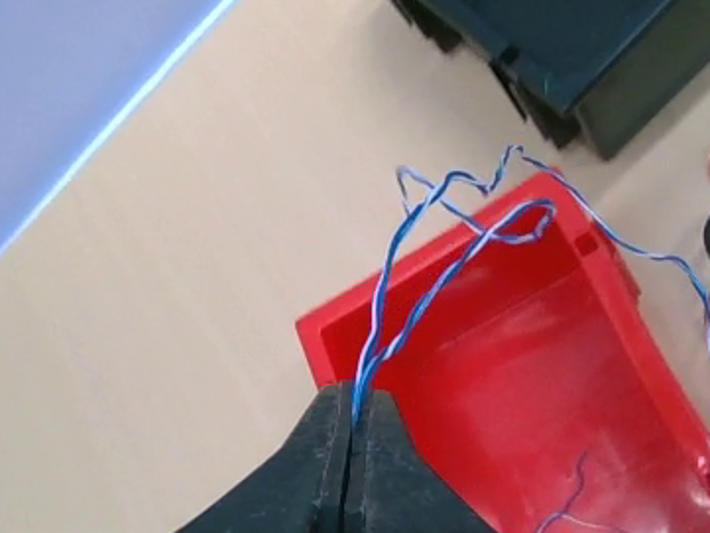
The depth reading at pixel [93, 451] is 45.1 cm.
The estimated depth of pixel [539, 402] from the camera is 32.9 cm.
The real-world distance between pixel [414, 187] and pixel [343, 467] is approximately 30.7 cm.
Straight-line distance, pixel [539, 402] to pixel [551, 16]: 19.2 cm.
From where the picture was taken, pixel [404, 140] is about 40.9 cm away.
